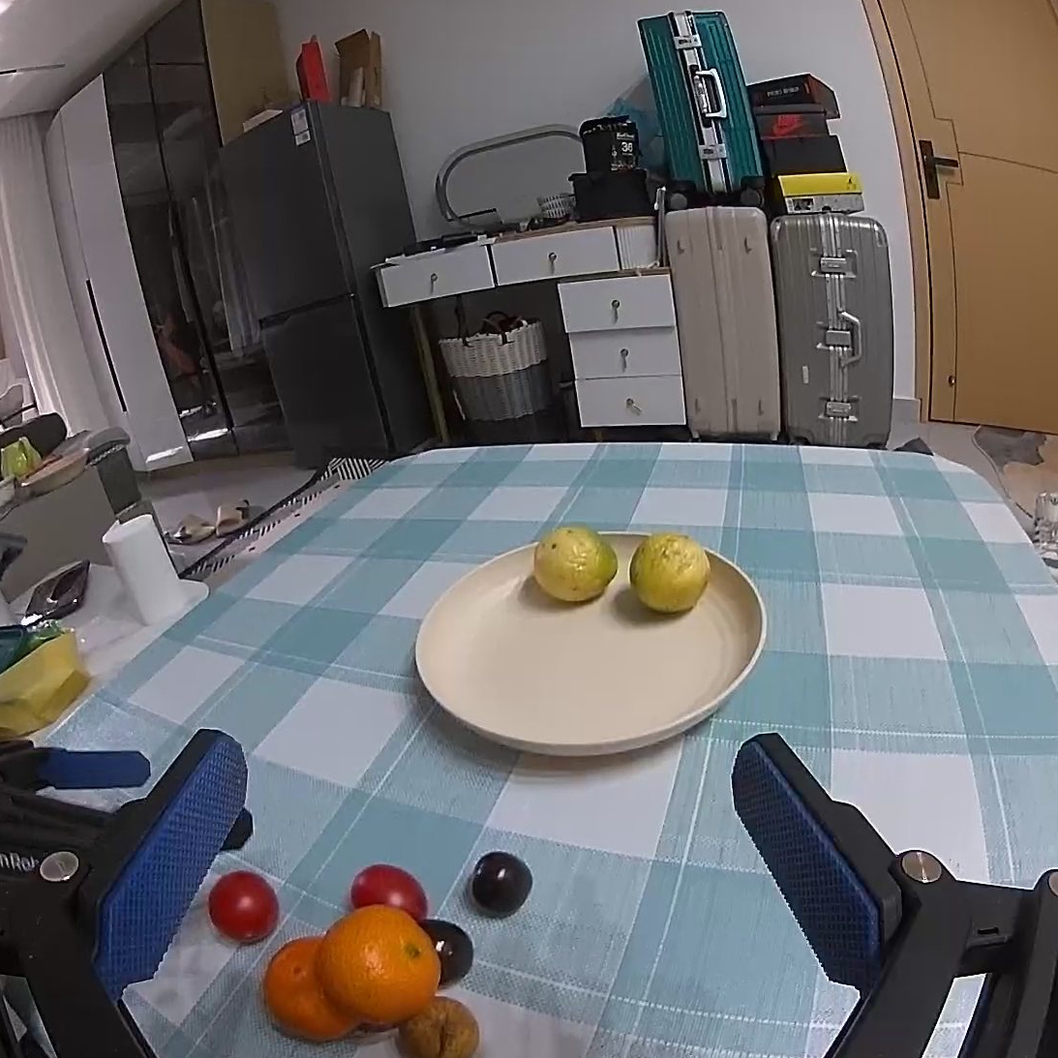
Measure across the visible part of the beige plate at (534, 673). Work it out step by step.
Physical size ≈ 20.9 cm
Edge pixels: (418, 670), (764, 622)
Size in the image = sqrt((764 - 418)^2 + (670 - 622)^2) = 349 px
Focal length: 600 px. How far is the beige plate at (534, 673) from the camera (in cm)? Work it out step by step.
Distance from the camera = focal length * physical size / size in the image = 600 * 20.9 / 349 = 35.9 cm
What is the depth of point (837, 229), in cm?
143.5
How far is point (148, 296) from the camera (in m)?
2.68
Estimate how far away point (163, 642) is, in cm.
47.8
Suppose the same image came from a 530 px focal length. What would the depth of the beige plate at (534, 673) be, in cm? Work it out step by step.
Distance from the camera = focal length * physical size / size in the image = 530 * 20.9 / 349 = 31.7 cm
